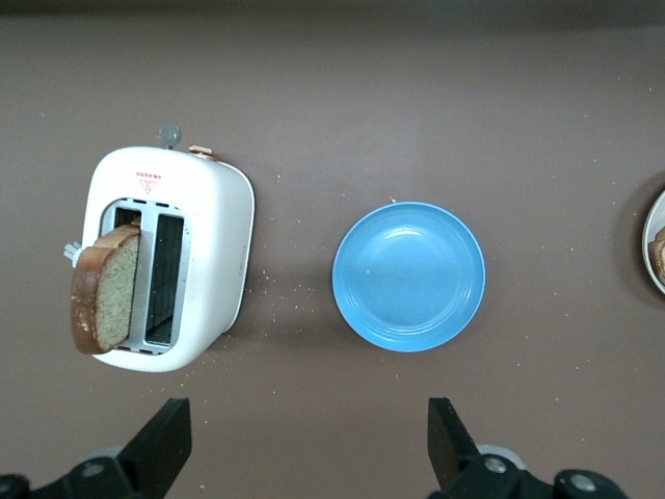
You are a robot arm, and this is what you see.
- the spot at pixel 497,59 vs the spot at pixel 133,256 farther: the spot at pixel 497,59
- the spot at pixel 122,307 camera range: 0.371m
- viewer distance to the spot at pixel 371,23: 0.510m
